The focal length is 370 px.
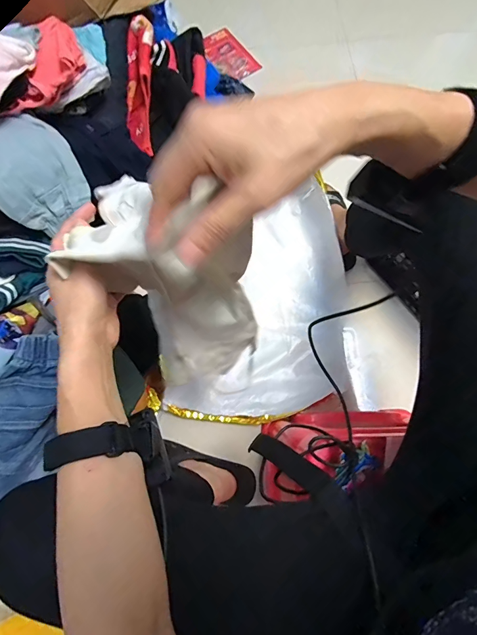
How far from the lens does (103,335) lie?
32.1cm

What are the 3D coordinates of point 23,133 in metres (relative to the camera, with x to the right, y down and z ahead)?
(-0.344, -0.295, 0.586)

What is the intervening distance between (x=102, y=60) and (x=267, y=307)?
1.930 ft

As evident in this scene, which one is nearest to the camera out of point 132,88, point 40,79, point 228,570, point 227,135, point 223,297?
point 227,135

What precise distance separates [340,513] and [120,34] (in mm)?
910

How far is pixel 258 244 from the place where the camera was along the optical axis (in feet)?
2.99

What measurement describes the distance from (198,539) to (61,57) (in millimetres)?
722

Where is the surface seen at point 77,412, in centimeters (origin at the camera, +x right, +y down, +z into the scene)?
(-12.6, 7.4, 28.6)

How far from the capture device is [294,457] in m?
0.46

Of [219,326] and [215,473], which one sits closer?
[219,326]

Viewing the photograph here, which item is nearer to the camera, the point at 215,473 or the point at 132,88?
the point at 215,473

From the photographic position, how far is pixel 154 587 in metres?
0.26

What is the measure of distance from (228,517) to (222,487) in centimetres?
25.8

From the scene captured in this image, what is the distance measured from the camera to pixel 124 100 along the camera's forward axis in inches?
29.19

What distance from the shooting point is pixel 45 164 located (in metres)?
0.60

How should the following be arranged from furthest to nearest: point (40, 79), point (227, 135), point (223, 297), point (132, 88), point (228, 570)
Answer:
point (132, 88) → point (40, 79) → point (223, 297) → point (228, 570) → point (227, 135)

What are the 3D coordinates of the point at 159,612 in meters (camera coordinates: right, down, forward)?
(-0.055, 0.205, 0.254)

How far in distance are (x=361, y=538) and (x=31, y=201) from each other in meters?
0.65

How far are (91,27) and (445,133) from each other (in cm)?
72.4

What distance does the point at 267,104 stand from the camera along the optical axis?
0.654ft

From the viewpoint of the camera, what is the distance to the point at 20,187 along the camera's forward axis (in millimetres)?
575

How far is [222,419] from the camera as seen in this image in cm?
77.9
